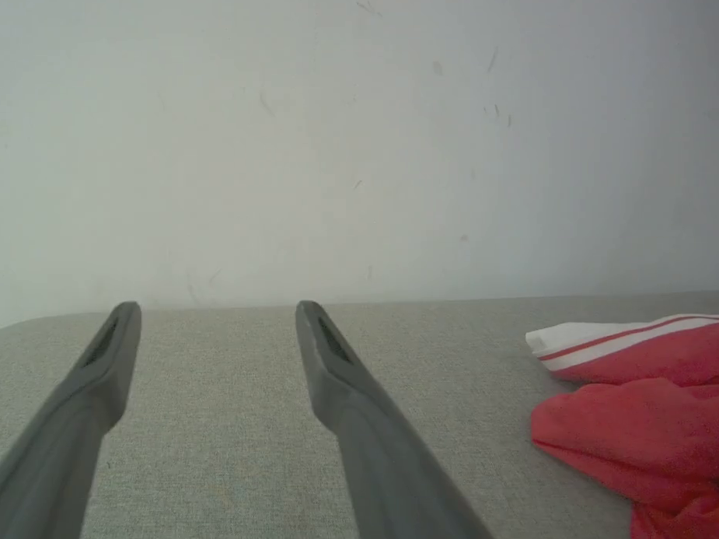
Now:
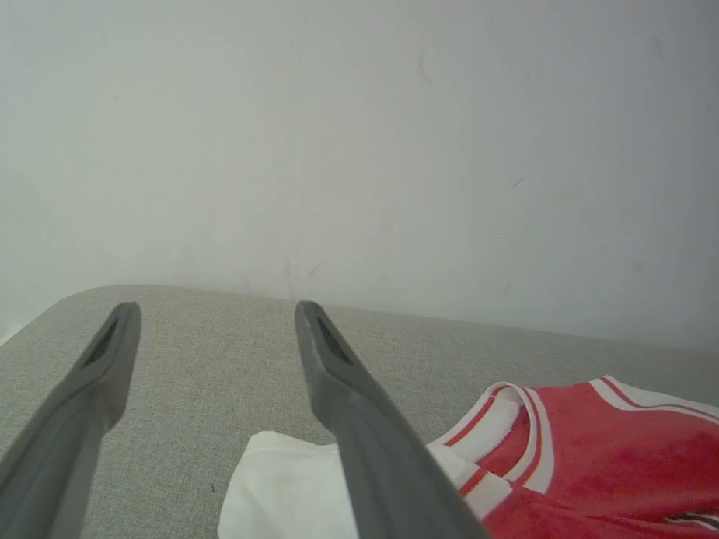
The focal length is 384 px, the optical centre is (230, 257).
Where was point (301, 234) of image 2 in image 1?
[195, 250]
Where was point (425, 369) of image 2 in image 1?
[288, 345]
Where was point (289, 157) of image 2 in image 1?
[173, 184]
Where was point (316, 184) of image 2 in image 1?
[200, 205]
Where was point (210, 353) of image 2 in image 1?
hidden
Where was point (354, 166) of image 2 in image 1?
[228, 186]
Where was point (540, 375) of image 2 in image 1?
[377, 335]
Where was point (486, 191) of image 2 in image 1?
[336, 195]
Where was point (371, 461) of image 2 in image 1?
on the gripper
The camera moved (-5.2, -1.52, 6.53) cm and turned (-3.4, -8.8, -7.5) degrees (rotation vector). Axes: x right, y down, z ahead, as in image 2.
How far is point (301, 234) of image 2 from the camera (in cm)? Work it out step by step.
Same point in image 1: (195, 250)
Lens distortion: small
Without the rotation = (195, 250) rotated by (3.4, 8.8, 7.5) degrees = (257, 227)
Parallax in x = 257 - 301 = -44 px
Pixels from centre = 257 - 230 = 27 px
Depth = (focal length × move right - pixels from centre × move ahead) / parallax = (384 × (-5.2) - 27 × 6.53) / (-44) = (-1996.8 - 176.31) / (-44) = -2173.11 / (-44) = 49.4 cm
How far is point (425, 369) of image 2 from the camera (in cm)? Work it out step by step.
Same point in image 1: (288, 345)
Lens distortion: small
Without the rotation = (288, 345) rotated by (3.4, 8.8, 7.5) degrees = (338, 335)
Parallax in x = 338 - 425 = -87 px
Pixels from centre = 338 - 230 = 108 px
Depth = (focal length × move right - pixels from centre × move ahead) / parallax = (384 × (-5.2) - 108 × 6.53) / (-87) = (-1996.8 - 705.24) / (-87) = -2702.04 / (-87) = 31.1 cm
